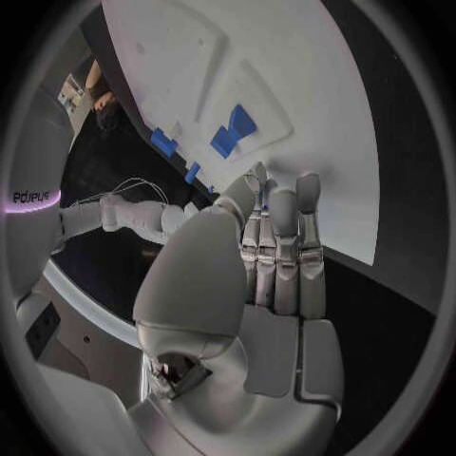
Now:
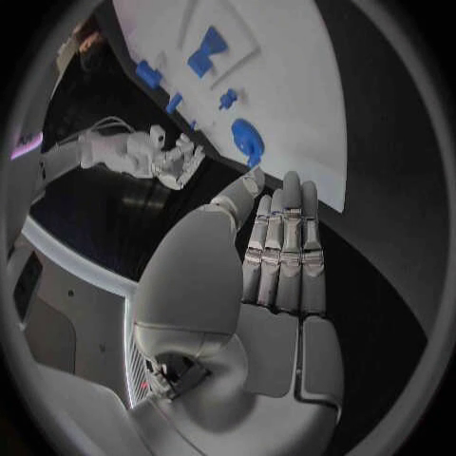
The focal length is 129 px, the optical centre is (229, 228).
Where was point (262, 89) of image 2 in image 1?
[294, 170]
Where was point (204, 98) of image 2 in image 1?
[226, 171]
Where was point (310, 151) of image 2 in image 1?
[342, 221]
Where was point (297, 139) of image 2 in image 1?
[330, 211]
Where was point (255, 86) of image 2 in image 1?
[286, 166]
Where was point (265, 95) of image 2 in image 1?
[297, 175]
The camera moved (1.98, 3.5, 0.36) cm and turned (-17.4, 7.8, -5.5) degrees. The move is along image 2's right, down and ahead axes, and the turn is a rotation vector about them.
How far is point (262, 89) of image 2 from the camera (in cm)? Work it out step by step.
In image 1: (294, 170)
Lens distortion: too large to triangulate
Estimated depth ≈ 9.0 cm
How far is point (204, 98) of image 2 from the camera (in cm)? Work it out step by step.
In image 1: (226, 171)
Lens distortion: too large to triangulate
Estimated depth ≈ 16.8 cm
